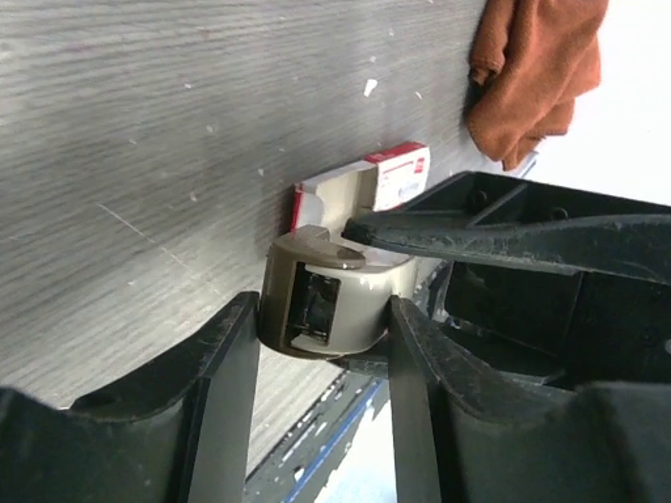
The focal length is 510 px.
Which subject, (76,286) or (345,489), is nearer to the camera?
(76,286)

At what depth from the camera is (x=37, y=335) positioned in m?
0.132

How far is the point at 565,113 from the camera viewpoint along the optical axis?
1.411 feet

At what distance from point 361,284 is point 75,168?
7.6 cm

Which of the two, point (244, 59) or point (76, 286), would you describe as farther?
point (244, 59)

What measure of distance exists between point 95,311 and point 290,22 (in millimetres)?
114

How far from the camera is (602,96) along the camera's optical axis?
67.4cm

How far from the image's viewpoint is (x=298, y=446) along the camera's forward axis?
324mm

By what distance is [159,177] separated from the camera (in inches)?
5.86

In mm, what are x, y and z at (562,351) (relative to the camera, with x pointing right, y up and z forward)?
(83, -36, 188)

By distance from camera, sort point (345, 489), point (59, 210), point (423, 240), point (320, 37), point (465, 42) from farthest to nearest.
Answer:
point (345, 489), point (465, 42), point (320, 37), point (423, 240), point (59, 210)

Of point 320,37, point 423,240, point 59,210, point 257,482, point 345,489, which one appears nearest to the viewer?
point 257,482

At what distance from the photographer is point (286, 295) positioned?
0.423ft

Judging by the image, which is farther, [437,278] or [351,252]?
[437,278]

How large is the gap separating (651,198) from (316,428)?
1.970 ft

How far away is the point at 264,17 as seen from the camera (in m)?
0.164

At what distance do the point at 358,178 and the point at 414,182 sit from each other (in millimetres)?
61

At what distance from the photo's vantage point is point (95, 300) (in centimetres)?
14.4

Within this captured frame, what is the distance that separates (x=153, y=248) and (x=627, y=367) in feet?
0.530

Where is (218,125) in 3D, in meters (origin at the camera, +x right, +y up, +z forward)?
(-0.037, 0.040, 0.163)

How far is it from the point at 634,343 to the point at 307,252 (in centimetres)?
12.1

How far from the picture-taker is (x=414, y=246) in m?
0.146

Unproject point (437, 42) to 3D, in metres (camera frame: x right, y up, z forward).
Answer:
(0.058, 0.120, 0.294)
